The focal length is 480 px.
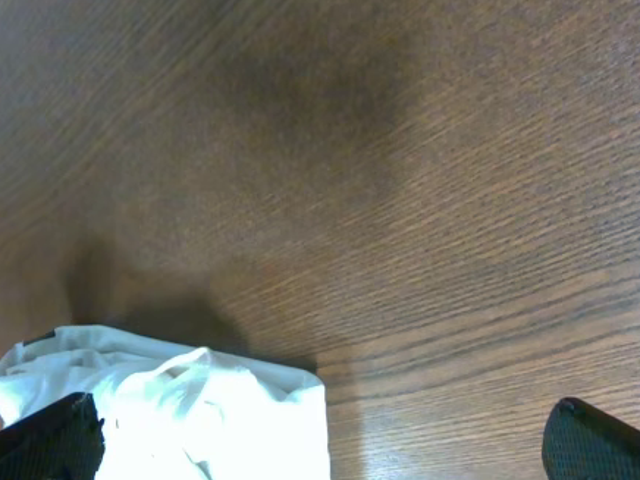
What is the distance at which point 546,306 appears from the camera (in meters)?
0.18

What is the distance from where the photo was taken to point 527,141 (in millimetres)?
165

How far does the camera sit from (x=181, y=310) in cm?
26.9

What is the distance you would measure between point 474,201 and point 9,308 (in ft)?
1.14

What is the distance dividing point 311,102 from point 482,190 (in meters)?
0.08

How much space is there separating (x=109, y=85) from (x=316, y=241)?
0.14 meters

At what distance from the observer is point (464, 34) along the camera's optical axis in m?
0.17

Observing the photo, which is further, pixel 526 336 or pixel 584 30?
pixel 526 336

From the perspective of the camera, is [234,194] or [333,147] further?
[234,194]

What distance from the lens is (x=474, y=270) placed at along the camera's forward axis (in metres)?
0.19

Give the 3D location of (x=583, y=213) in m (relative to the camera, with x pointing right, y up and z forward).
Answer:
(0.091, 0.009, 0.163)

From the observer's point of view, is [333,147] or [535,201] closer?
[535,201]

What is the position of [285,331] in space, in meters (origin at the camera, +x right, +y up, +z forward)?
(-0.017, -0.046, 0.238)

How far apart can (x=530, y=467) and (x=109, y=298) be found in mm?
248

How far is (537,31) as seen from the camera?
15.5 centimetres

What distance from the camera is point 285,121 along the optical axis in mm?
206

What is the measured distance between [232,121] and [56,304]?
20.2cm

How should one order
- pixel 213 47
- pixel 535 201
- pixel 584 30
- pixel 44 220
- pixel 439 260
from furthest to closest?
pixel 44 220 > pixel 213 47 > pixel 439 260 > pixel 535 201 > pixel 584 30

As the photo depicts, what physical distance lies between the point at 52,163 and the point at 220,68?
0.14m

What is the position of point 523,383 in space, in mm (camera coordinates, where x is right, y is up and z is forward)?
(82, -58, 189)

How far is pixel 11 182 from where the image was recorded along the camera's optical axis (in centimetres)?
31.1

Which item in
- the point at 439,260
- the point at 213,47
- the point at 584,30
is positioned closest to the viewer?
the point at 584,30

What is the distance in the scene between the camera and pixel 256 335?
0.814 feet
